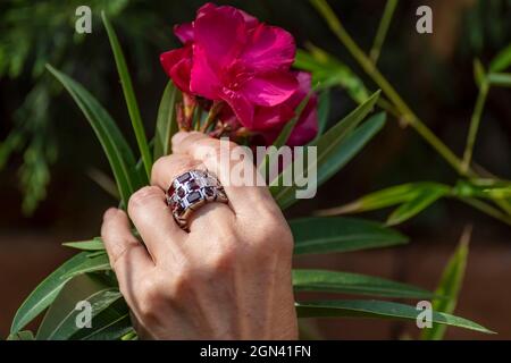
Tell me how far it is between the green leaf located at (378,312) and the ring located at (193,194). Tell me briefly. Around 12.1 centimetres.
How far into the scene is the green leaf located at (378,312), counting from the camera? Tell me briefly. Roughly 65.2 centimetres.
Any idea how far the spot at (276,47) is from the flower petal located at (219,33)? Tell me briefly. Just about 2.6 centimetres.
Which of the spot at (244,270) and the spot at (118,151) is at the front, depth-wise? Answer in a sentence. It's the spot at (244,270).
The spot at (244,270) from the spot at (118,151), distance? Answer in a sentence. That's roughly 13.8 centimetres.
